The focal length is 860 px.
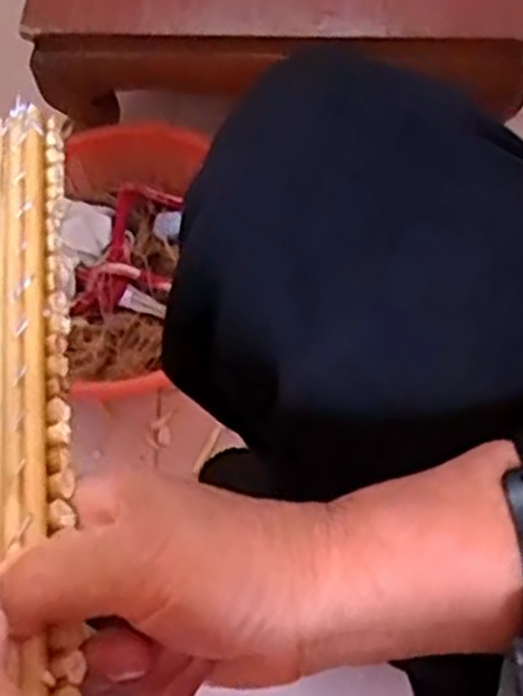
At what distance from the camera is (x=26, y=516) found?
0.940 ft

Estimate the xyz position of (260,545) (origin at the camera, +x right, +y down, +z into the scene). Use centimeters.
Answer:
(0.0, 6.0, 27.4)

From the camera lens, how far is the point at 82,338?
781 mm

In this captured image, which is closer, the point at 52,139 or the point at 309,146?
the point at 309,146

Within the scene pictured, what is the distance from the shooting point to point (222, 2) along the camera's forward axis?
738mm

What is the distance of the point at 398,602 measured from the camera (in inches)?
10.91

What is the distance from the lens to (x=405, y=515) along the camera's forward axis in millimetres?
280

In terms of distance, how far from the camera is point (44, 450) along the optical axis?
298 mm

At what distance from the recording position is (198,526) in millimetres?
273

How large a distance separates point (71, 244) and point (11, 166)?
475 mm

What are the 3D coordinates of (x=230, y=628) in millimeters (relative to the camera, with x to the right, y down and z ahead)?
(-8, 82, 268)

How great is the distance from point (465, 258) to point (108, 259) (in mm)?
550

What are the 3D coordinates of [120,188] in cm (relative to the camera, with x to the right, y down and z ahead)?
(-13.6, -15.5, 83.4)

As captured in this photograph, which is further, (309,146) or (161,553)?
(309,146)

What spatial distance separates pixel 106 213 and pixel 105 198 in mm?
23

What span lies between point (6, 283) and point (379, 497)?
155mm

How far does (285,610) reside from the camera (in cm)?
27.1

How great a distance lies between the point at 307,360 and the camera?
1.029 feet

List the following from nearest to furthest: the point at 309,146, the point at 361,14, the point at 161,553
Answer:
1. the point at 161,553
2. the point at 309,146
3. the point at 361,14

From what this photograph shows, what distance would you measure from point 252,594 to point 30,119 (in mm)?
206

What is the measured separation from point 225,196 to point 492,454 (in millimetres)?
131

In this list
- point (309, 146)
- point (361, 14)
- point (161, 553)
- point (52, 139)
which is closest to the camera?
point (161, 553)

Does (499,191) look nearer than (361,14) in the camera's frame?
Yes
